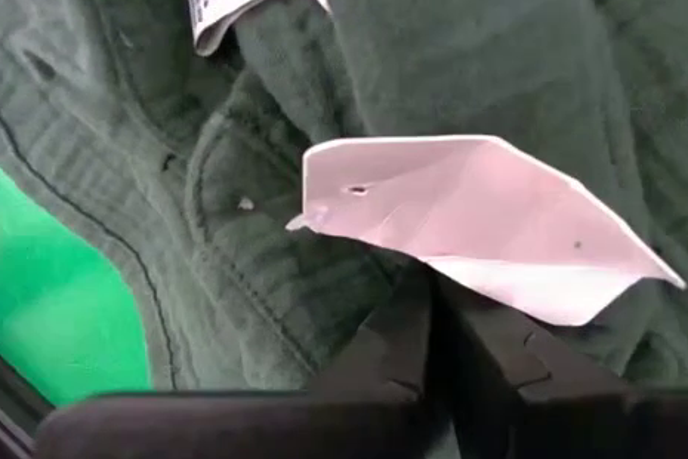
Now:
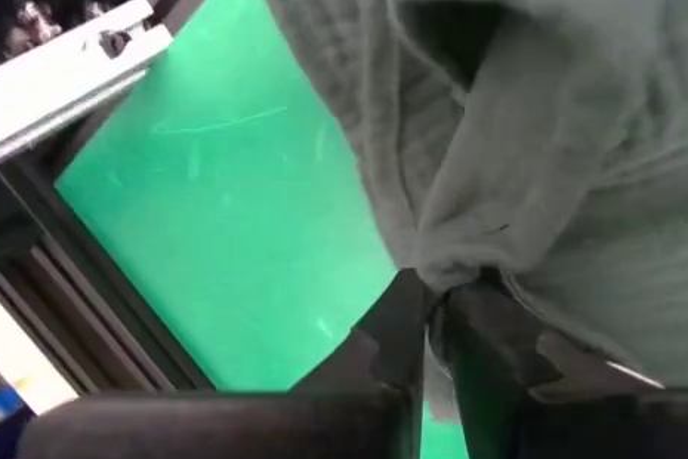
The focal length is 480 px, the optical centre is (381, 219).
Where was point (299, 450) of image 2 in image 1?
on the gripper
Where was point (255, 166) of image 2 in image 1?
[46, 219]
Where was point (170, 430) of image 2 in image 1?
on the gripper
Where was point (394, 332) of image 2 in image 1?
on the gripper
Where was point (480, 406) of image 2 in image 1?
on the gripper
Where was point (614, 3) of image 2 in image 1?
out of view
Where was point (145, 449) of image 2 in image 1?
on the gripper
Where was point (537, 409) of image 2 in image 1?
on the gripper
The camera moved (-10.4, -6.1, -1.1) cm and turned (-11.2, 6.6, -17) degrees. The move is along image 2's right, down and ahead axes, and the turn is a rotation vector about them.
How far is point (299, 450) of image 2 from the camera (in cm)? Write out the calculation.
Match in image 1: it moves with the camera, so can't triangulate
Depth ~ 3.4 cm
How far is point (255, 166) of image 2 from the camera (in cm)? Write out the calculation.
Match in image 1: (46, 219)
Lens distortion: small
Corrected for the turn = (46, 219) rotated by (11.2, -6.6, 17) degrees = (-28, -1)
Shift in x = -28 - 255 = -283 px
Pixels from centre = -28 - 381 = -409 px
Depth = (focal length * move right - pixels from centre * move ahead) / shift = (480 * (-10.4) - (-409) * (-1.1)) / (-283) = (-4992 - 449.9) / (-283) = -5441.9 / (-283) = 19.2 cm
